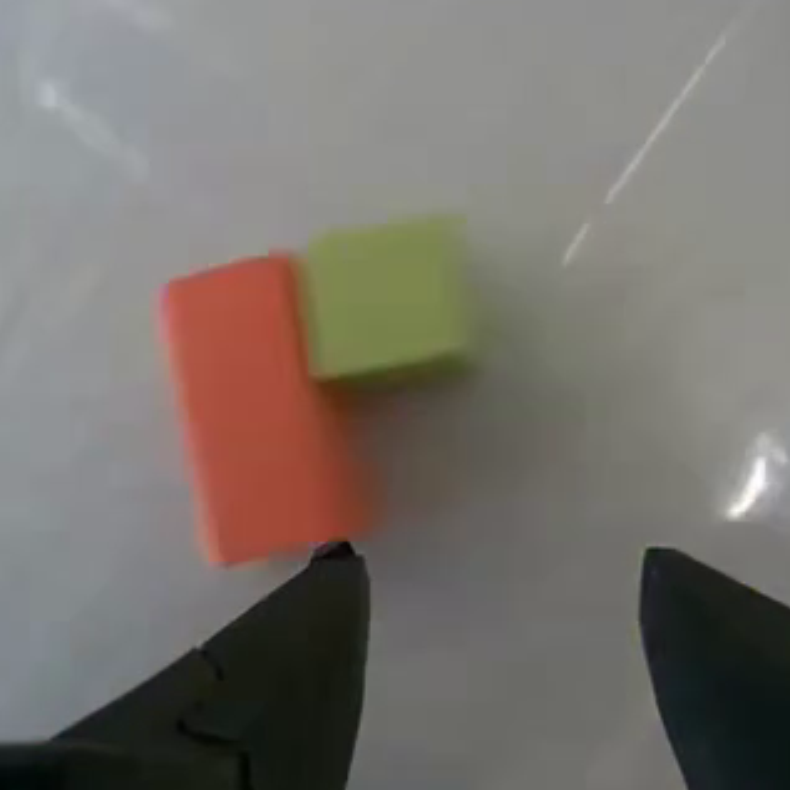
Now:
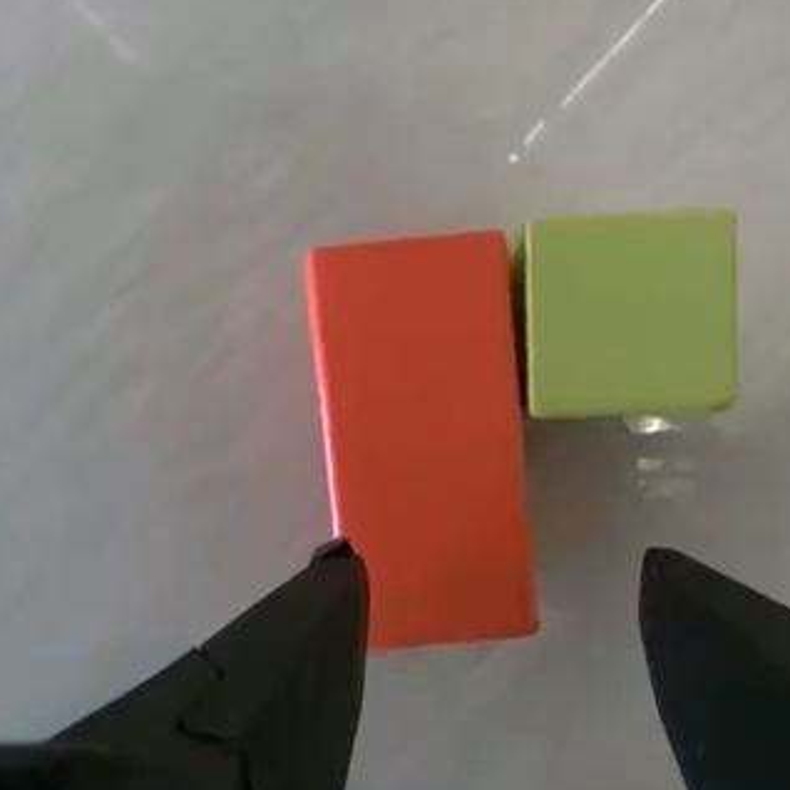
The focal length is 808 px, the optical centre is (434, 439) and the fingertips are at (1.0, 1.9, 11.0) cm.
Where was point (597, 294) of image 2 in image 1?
[359, 288]
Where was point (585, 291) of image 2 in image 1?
[350, 287]
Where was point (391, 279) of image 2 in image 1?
[217, 297]
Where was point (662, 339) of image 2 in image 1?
[407, 314]
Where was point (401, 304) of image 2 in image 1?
[225, 313]
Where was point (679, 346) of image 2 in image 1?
[420, 318]
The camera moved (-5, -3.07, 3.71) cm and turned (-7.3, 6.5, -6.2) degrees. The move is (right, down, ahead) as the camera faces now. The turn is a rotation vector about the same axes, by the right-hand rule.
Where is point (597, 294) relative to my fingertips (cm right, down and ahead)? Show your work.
Match in image 1: (359, 288)
Lens distortion: small
Without the rotation = (359, 288) rotated by (7.3, -6.5, 6.2) degrees = (285, 162)
Shift in x = 285 - 597 = -312 px
Pixels from centre = 285 - 434 = -149 px
Depth = (focal length * move right - pixels from centre * move ahead) / shift = (808 * (-5) - (-149) * 3.71) / (-312) = (-4040 - (-552.79)) / (-312) = -3487.21 / (-312) = 11.2 cm
Right of the camera = (x - centre x) * depth / focal length = (597 - 434) * 11.2 / 808 = 2.3 cm
Down from the camera = (y - centre y) * depth / focal length = (294 - 439) * 11.2 / 808 = -2.0 cm
From the fingertips = (right, down, depth) - fingertips = (2.3, -2.0, 11.2) - (1.0, 1.9, 11.0) = (1.3, -3.9, 0.2) cm
Between the fingers? no
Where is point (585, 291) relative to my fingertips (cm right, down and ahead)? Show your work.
Match in image 1: (350, 287)
Lens distortion: small
Without the rotation = (350, 287) rotated by (7.3, -6.5, 6.2) degrees = (275, 160)
Shift in x = 275 - 585 = -310 px
Pixels from centre = 275 - 434 = -159 px
Depth = (focal length * move right - pixels from centre * move ahead) / shift = (808 * (-5) - (-159) * 3.71) / (-310) = (-4040 - (-589.89)) / (-310) = -3450.11 / (-310) = 11.1 cm
Right of the camera = (x - centre x) * depth / focal length = (585 - 434) * 11.1 / 808 = 2.1 cm
Down from the camera = (y - centre y) * depth / focal length = (291 - 439) * 11.1 / 808 = -2.0 cm
From the fingertips = (right, down, depth) - fingertips = (2.1, -2.0, 11.1) - (1.0, 1.9, 11.0) = (1.1, -3.9, 0.1) cm
Between the fingers? no
